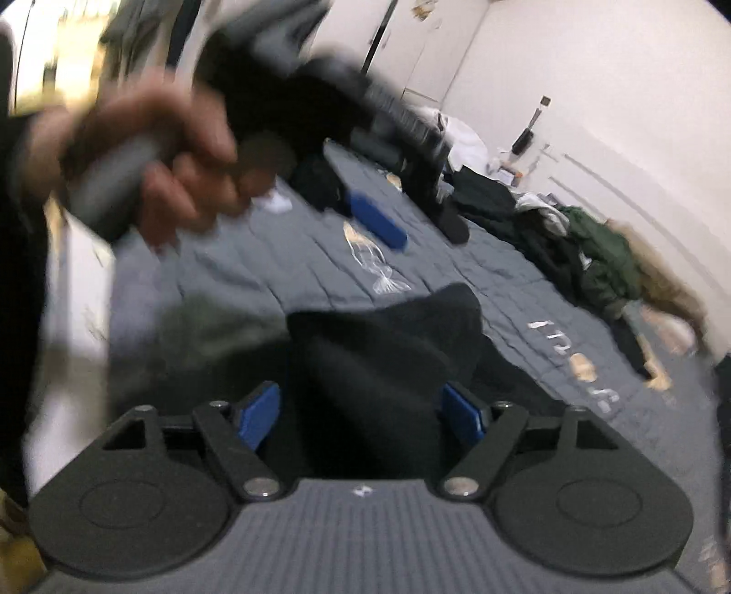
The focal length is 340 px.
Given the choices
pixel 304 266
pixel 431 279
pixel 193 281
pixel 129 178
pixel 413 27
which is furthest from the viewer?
pixel 413 27

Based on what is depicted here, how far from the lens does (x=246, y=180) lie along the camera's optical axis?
15.2cm

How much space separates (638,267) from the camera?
101.1cm

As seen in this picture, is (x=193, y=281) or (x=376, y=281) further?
(x=376, y=281)

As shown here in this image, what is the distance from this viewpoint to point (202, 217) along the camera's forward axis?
14.9 centimetres

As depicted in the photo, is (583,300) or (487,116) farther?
(487,116)

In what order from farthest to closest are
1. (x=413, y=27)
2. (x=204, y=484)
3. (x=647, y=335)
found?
1. (x=413, y=27)
2. (x=647, y=335)
3. (x=204, y=484)

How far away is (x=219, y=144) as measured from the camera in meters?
0.127

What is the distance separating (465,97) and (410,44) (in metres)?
0.568

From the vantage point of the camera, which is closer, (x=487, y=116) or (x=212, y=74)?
(x=212, y=74)

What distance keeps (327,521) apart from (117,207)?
14.5cm

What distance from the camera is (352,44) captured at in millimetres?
1600

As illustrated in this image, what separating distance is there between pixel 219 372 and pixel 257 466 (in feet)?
0.653

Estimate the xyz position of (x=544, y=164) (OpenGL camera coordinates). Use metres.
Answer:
(1.056, 0.821, -1.641)

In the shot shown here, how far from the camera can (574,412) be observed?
3.01 inches

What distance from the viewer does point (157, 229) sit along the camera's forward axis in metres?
0.138

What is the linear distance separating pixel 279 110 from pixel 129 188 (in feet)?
0.257

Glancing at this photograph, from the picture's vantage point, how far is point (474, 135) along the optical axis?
1.196 m

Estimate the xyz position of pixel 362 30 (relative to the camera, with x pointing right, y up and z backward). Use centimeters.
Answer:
(0.3, 166.1, -154.9)

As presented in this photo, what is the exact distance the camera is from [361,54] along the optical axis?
1677mm

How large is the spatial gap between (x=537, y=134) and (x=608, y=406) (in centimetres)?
186.1

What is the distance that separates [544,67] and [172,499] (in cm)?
240.4

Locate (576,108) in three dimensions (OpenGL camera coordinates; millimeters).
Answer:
(1221, 1128, -1404)
